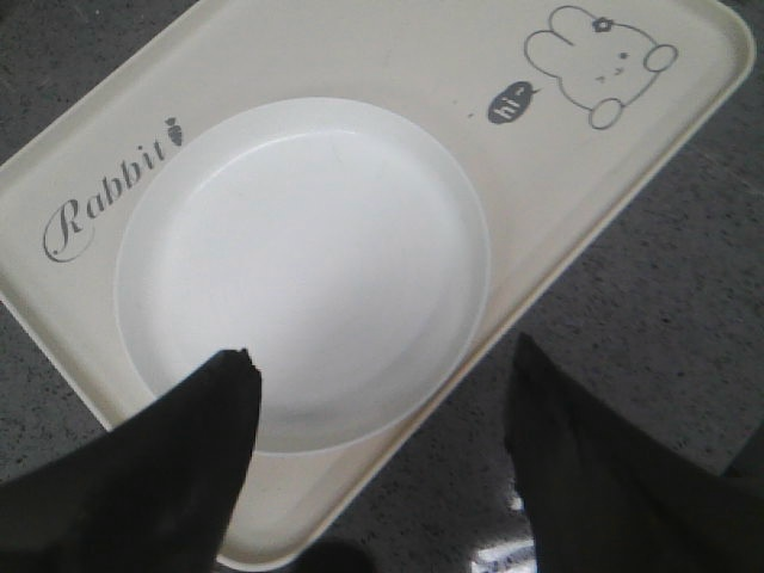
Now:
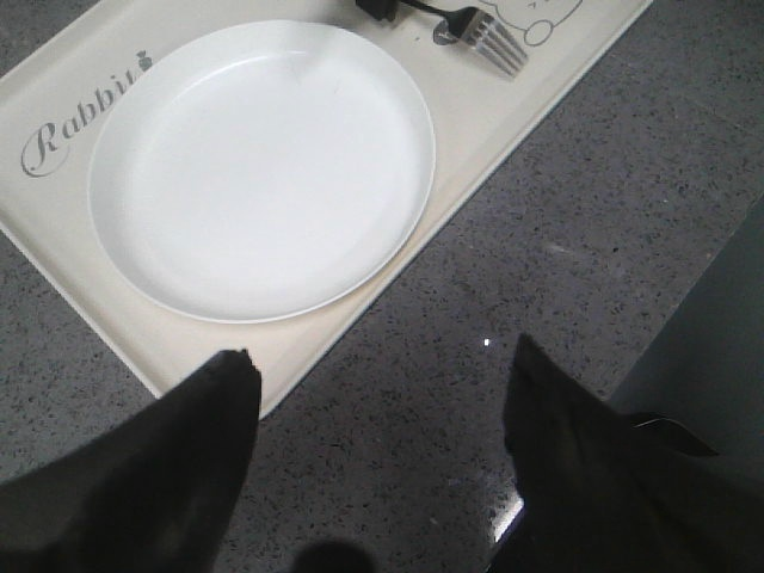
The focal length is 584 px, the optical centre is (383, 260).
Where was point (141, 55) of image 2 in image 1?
[170, 123]
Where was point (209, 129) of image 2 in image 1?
[243, 214]
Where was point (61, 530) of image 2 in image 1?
on the gripper
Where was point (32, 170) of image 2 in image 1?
[55, 253]
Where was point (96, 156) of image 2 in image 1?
[124, 250]
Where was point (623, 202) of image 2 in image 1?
[692, 319]
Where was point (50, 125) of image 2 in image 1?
[74, 202]
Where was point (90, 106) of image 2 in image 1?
[115, 182]
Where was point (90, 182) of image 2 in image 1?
[118, 280]
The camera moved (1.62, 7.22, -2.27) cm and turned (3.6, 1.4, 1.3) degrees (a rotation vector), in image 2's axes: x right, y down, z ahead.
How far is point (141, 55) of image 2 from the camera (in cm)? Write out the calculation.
In image 1: (170, 123)
Lens distortion: small
Without the rotation = (170, 123) rotated by (-3.6, -1.4, -1.3) degrees = (154, 165)
Parallax in y = 165 - 55 = 110 px
Pixels from centre = 165 - 260 = -95 px
Depth = (focal length · move down - pixels from centre · move ahead) / parallax = (584 · 7.22 - (-95) · (-2.27)) / 110 = (4216.48 - 215.65) / 110 = 4000.83 / 110 = 36.4 cm
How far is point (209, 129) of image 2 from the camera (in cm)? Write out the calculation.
In image 1: (243, 214)
Lens distortion: small
Without the rotation = (243, 214) rotated by (-3.6, -1.4, -1.3) degrees = (228, 254)
Parallax in y = 254 - 129 = 125 px
Pixels from centre = 254 - 260 = -6 px
Depth = (focal length · move down - pixels from centre · move ahead) / parallax = (584 · 7.22 - (-6) · (-2.27)) / 125 = (4216.48 - 13.62) / 125 = 4202.86 / 125 = 33.6 cm
